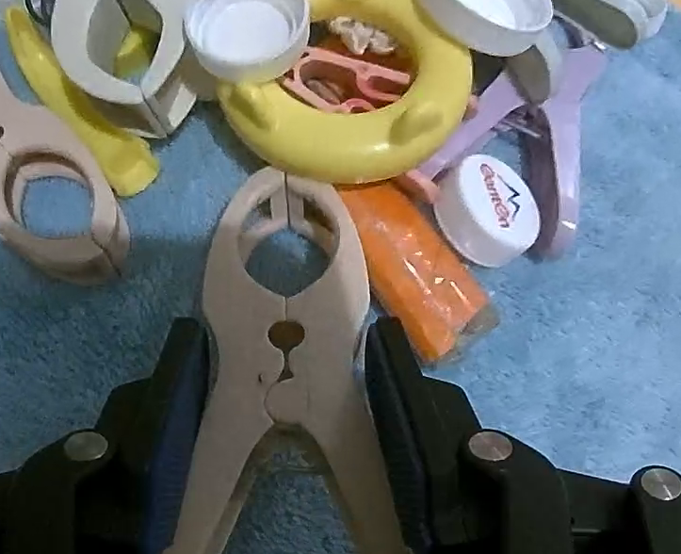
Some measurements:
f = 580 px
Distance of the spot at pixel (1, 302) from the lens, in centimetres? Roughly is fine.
15 centimetres
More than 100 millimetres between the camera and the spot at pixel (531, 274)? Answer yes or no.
yes
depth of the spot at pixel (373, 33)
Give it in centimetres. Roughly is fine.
16 centimetres
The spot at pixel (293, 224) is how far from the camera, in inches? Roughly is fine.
6 inches
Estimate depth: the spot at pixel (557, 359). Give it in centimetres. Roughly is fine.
16 centimetres
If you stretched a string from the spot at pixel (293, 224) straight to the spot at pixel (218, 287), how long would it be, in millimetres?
36 millimetres
